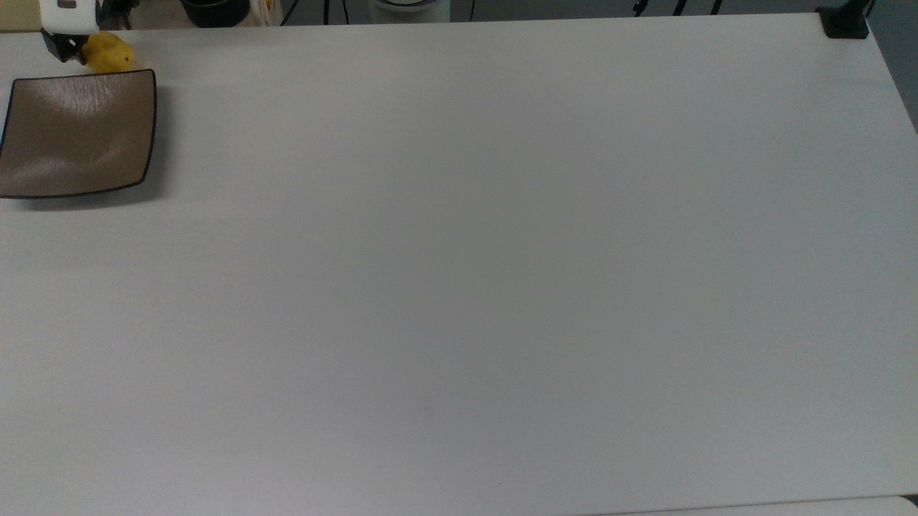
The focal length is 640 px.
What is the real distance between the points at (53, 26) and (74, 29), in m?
0.023
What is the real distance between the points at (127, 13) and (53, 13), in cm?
19.5
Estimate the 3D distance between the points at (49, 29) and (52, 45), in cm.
11.7
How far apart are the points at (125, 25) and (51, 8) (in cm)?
21.7
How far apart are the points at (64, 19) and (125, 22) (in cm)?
20.8
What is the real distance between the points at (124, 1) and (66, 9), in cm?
18.7
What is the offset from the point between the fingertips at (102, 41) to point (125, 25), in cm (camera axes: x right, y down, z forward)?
3.4, -2.8, 0.5
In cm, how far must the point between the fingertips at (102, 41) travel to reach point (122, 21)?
4.6
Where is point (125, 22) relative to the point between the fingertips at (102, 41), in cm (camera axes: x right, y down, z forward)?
3.9, -3.0, -0.4
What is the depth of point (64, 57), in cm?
94.9
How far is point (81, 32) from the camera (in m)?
0.839
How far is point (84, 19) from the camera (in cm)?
83.1
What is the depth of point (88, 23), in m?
0.833
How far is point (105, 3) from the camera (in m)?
0.898
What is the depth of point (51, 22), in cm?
82.0
